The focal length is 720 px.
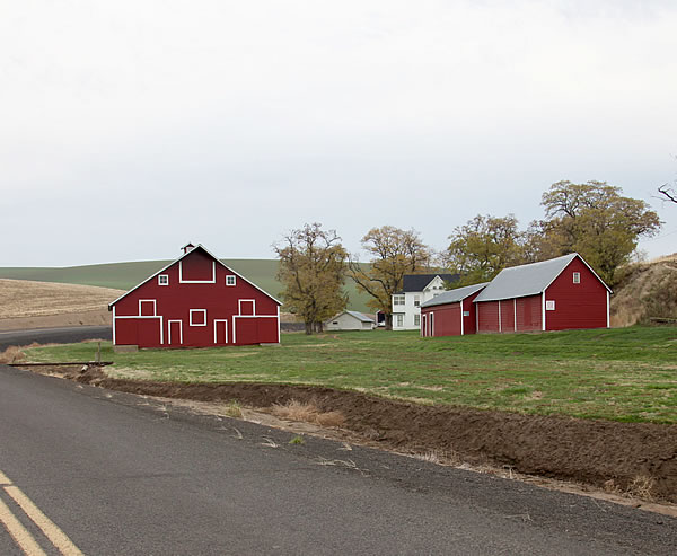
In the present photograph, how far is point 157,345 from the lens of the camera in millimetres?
53844

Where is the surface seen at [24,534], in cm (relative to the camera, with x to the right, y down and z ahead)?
(-274, 223, 631)

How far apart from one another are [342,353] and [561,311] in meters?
18.2

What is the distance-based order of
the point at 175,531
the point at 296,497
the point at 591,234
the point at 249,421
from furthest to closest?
the point at 591,234 > the point at 249,421 > the point at 296,497 > the point at 175,531

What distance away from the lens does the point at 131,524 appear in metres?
6.68

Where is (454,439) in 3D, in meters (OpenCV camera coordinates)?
(2.11, 2.94, 13.20)

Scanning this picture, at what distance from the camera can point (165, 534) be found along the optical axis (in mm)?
6387

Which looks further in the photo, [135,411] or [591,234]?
[591,234]

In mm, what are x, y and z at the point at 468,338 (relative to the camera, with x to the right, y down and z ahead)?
(8421, 3937, 46844)

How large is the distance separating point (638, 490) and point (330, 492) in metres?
4.14

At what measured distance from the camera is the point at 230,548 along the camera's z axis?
594cm

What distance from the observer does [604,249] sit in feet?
219

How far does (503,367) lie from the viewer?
81.7ft

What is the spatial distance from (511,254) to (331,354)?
4770 centimetres

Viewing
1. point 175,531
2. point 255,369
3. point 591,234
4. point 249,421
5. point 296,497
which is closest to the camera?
point 175,531

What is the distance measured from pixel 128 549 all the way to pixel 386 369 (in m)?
19.7

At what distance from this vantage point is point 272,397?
1969cm

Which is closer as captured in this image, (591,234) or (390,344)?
(390,344)

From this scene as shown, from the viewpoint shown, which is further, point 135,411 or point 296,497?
point 135,411

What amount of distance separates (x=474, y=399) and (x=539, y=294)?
111ft

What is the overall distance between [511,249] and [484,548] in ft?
248

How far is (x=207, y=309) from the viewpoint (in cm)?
5559

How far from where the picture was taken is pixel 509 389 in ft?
56.7
